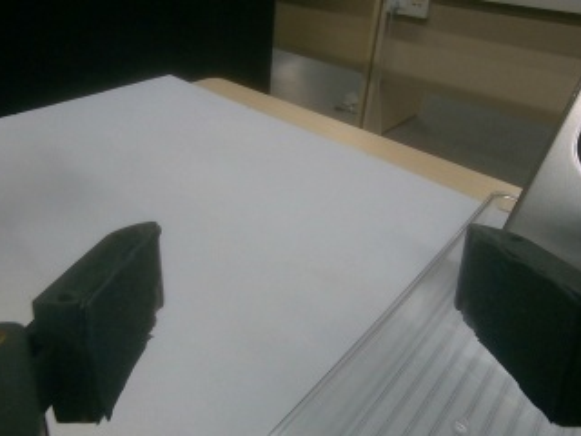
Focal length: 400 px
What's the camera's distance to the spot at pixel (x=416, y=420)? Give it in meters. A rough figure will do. The depth is 0.21 m.
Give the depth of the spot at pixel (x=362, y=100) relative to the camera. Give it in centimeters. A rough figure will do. Its depth is about 187 cm.
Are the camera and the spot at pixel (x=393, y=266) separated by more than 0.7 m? No
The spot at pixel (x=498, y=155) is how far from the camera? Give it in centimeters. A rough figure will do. Approximately 195 cm.
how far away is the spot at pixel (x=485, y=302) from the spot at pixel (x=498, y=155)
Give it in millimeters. Looks like 2123 mm.
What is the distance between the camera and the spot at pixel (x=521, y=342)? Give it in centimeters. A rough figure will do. Maybe 8 cm.
